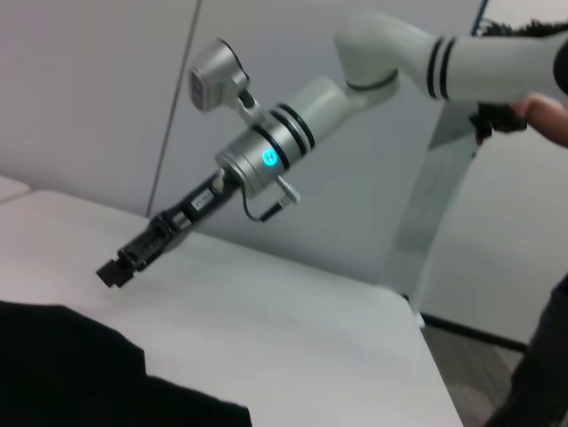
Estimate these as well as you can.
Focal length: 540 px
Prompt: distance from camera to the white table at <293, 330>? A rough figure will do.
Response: 596 mm

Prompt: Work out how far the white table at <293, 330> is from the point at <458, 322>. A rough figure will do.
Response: 2184 mm

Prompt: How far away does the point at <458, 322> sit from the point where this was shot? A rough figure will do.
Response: 2586 mm

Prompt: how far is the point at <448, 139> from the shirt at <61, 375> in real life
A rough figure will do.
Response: 1855 mm

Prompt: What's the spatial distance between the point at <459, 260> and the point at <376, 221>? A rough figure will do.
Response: 1795 mm

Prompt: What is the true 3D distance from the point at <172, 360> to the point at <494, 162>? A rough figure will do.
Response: 2150 mm

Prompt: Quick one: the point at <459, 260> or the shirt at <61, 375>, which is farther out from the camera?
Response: the point at <459, 260>

